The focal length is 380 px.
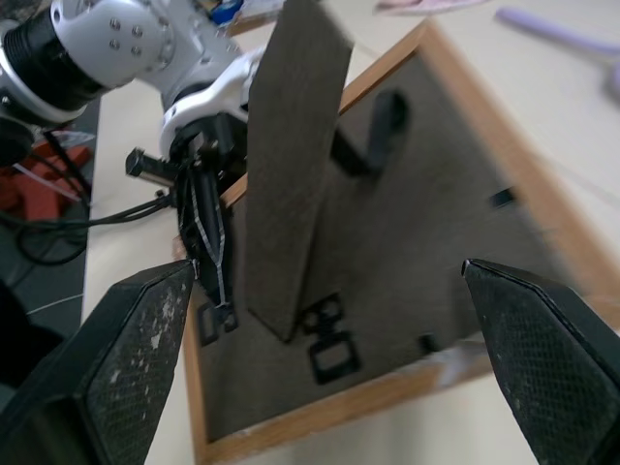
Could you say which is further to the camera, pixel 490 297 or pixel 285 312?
pixel 285 312

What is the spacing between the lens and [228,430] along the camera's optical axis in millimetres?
152

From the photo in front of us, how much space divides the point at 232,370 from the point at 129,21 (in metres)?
0.20

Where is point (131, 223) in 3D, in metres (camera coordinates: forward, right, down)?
(0.347, -0.158, -0.008)

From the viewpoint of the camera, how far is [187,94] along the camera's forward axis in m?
0.24

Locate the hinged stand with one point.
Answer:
(291,165)

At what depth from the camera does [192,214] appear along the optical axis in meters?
0.19

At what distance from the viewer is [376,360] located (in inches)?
4.76

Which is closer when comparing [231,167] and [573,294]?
[573,294]

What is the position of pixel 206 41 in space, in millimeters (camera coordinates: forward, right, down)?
(238, -61, -120)

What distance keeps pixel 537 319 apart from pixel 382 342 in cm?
5.7

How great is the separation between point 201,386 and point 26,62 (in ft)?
0.71

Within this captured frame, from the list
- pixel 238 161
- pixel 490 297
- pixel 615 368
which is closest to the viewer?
pixel 615 368

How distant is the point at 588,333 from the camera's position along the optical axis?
0.203ft

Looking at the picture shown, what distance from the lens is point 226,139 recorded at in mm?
201

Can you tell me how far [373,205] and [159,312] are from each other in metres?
0.08

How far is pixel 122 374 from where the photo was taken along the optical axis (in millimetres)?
63

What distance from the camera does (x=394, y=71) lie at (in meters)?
0.15
